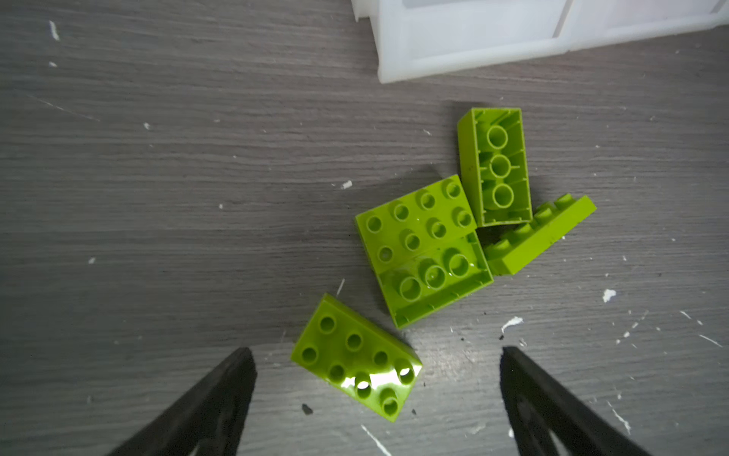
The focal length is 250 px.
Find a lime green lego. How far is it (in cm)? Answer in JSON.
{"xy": [345, 350], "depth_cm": 13.2}
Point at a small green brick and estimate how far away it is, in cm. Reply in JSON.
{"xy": [492, 151], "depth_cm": 15.2}
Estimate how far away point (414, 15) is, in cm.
12.0
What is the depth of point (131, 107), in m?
0.142
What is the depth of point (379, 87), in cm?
16.3
